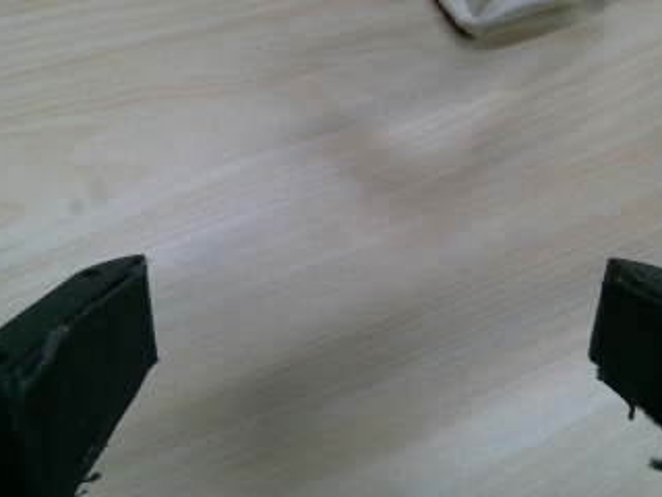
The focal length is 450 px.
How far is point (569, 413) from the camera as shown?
0.144m

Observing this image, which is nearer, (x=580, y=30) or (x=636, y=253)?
(x=636, y=253)

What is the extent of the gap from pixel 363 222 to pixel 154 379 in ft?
0.275

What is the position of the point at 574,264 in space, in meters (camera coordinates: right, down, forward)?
(0.087, 0.006, 0.161)

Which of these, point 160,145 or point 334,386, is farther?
point 160,145

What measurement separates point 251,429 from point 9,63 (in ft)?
0.517

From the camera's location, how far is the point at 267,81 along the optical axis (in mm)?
172

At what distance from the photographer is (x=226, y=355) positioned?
0.139 metres

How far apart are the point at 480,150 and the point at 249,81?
0.092m

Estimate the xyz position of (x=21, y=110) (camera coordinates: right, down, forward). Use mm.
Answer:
(-110, -49, 158)

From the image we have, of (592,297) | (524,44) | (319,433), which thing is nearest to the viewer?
(319,433)

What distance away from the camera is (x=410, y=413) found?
5.47 inches

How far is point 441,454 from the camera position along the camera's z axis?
0.446 ft

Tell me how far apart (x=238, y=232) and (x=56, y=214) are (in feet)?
0.197

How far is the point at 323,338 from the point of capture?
0.472 feet

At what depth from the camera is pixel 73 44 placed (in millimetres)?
169

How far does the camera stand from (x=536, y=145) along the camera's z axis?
0.175 m

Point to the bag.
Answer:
[501, 11]
